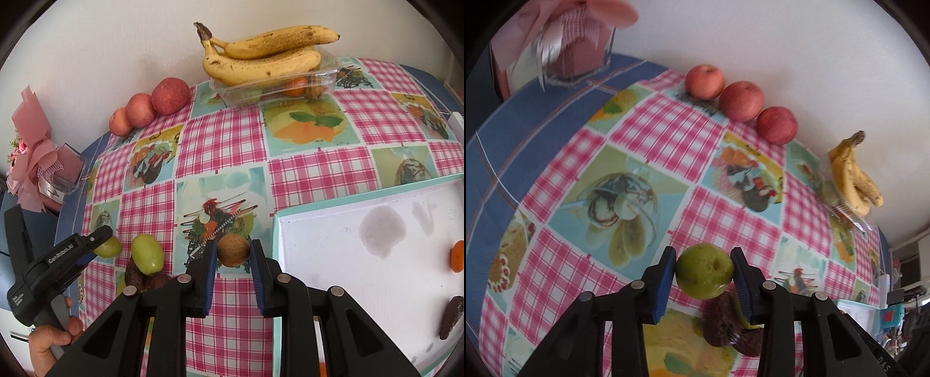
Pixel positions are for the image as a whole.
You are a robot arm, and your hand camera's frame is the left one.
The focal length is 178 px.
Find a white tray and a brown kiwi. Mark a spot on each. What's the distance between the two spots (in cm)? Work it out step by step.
White tray: pixel (342, 261), depth ≈ 13.1 cm
Brown kiwi: pixel (233, 251), depth ≈ 11.9 cm
Offset across the image ≈ 10.0 cm
Depth offset = 13.1 - 11.9 = 1.2 cm
Total distance = √(offset across the image² + depth offset²) = √(10.0² + 1.2²) = 10.1 cm
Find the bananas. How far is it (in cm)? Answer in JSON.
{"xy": [260, 54], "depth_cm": 18.5}
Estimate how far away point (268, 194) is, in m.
0.18
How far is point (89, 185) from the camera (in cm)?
32.7
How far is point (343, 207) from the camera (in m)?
0.14
